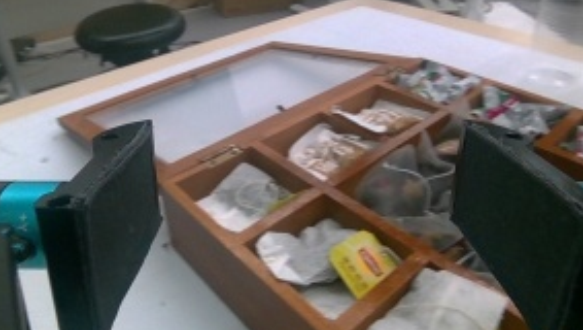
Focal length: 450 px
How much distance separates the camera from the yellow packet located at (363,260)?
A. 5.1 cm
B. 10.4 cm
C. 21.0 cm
C. 21.0 cm
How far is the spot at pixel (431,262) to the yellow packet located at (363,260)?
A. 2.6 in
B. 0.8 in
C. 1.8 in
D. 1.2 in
D. 1.2 in
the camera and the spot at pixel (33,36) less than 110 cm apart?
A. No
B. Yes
A. No
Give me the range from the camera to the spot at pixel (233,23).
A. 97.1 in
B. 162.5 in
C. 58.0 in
A. 97.1 in
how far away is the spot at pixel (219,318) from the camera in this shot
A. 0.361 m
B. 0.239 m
B. 0.239 m
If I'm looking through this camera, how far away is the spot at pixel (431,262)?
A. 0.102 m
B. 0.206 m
B. 0.206 m
